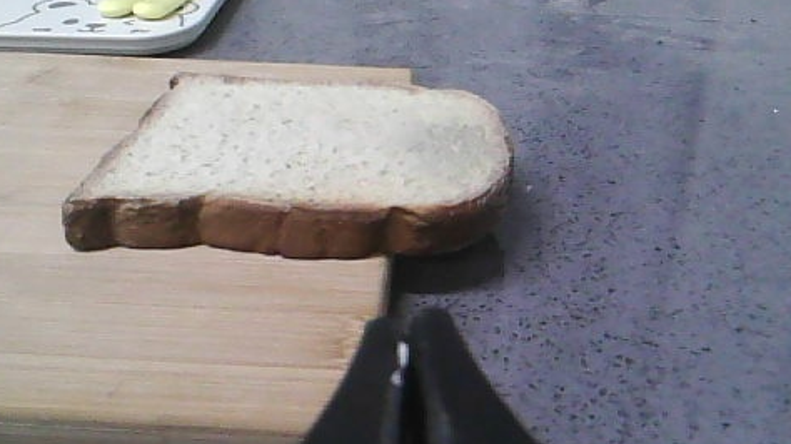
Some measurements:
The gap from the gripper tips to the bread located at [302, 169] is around 16.6 centimetres.
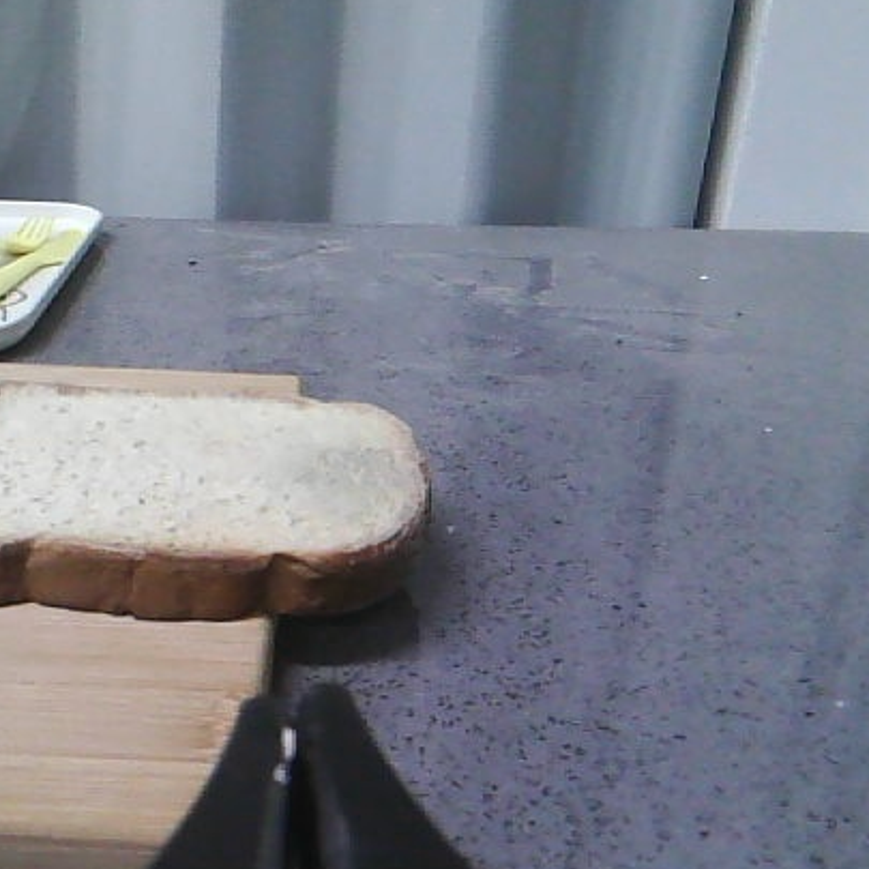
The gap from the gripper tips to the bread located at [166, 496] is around 16.9 centimetres.
